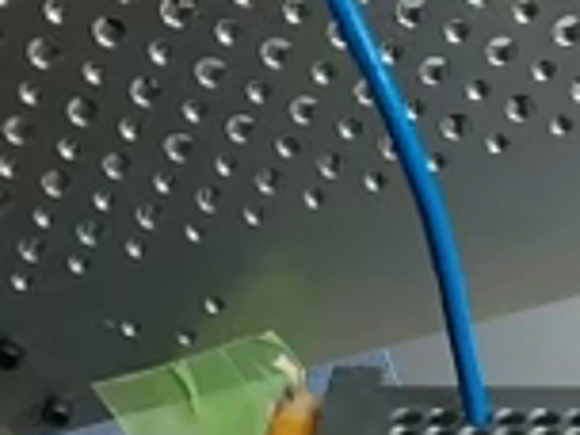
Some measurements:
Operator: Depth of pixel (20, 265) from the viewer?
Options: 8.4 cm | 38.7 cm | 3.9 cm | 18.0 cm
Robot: 38.7 cm
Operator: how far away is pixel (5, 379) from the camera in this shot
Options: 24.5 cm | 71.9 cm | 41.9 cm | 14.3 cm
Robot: 41.9 cm
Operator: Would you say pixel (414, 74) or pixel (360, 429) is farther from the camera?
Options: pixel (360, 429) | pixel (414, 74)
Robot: pixel (414, 74)
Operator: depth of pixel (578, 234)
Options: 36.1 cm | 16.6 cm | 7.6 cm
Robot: 36.1 cm
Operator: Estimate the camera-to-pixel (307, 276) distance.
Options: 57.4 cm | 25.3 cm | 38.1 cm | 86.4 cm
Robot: 38.1 cm
